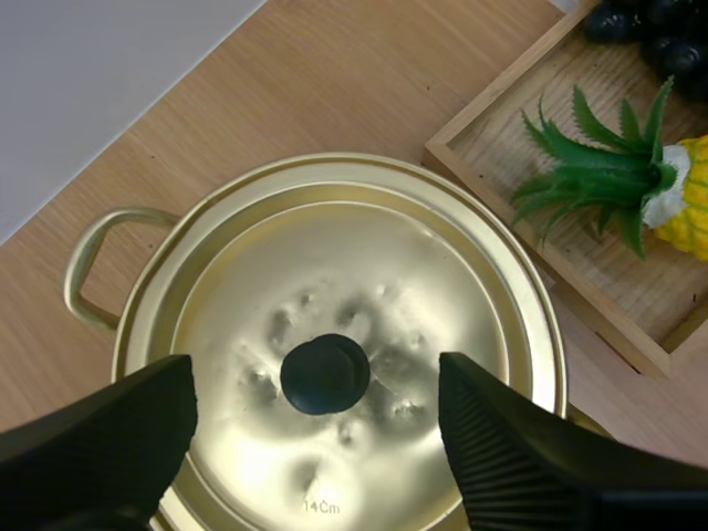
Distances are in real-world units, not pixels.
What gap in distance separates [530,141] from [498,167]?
0.023 m

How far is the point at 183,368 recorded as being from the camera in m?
0.113

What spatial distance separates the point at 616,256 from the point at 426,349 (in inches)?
5.03

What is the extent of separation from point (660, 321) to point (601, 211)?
2.45 inches

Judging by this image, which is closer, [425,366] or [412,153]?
[425,366]

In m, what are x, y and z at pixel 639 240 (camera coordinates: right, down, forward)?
(0.119, -0.010, 0.182)

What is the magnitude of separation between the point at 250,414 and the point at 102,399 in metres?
0.085

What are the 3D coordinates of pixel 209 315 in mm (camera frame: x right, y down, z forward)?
(-62, 21, 174)

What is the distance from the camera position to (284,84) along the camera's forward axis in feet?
0.858

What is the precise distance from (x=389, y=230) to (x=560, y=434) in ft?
0.368

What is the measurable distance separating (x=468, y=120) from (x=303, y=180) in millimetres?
102

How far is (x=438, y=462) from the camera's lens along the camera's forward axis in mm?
154

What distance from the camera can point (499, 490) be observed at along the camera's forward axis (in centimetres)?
7.6

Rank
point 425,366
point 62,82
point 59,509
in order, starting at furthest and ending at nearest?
point 62,82 > point 425,366 > point 59,509

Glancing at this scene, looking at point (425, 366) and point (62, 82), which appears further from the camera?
point (62, 82)

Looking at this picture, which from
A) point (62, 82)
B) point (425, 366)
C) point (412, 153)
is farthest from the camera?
point (62, 82)

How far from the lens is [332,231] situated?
17.3 centimetres

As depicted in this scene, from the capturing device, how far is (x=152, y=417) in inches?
3.74

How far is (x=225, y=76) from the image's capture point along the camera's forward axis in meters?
0.266

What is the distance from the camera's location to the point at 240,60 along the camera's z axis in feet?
0.876

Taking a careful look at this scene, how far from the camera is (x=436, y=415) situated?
0.509ft

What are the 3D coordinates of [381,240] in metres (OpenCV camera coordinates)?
(0.008, -0.009, 0.171)

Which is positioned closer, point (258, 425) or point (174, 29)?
point (258, 425)
